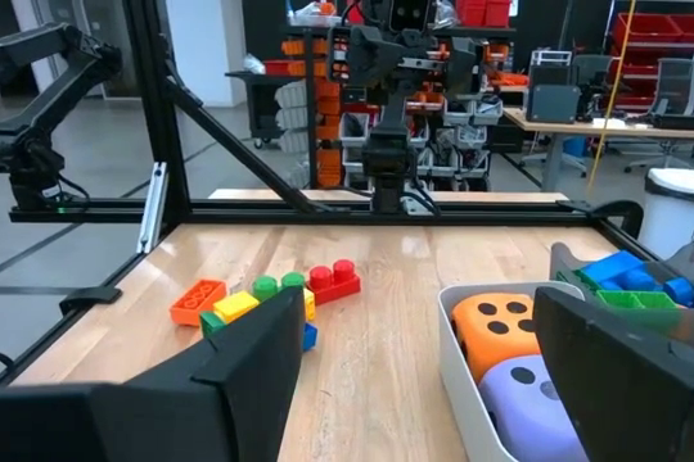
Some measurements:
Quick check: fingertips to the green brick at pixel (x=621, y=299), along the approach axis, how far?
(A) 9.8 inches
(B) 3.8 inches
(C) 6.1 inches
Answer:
(A) 9.8 inches
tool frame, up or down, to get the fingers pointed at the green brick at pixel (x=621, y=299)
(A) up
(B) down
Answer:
(B) down
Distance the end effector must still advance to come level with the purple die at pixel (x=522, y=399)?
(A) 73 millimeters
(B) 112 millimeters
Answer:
(B) 112 millimeters
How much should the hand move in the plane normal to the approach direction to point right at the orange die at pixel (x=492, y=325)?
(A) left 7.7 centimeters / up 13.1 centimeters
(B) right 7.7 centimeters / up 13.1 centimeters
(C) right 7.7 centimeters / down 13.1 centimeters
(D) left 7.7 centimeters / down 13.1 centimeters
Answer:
(C) right 7.7 centimeters / down 13.1 centimeters
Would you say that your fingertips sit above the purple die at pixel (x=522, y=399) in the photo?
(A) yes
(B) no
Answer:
(A) yes
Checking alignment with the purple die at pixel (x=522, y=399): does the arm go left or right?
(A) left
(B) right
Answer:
(B) right
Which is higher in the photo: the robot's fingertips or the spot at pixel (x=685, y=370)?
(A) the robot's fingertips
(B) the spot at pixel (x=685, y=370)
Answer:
(A) the robot's fingertips
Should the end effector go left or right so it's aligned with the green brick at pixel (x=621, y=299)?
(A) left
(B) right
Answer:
(B) right
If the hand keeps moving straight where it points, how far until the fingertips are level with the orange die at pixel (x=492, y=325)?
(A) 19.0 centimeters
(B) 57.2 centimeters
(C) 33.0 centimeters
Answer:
(A) 19.0 centimeters
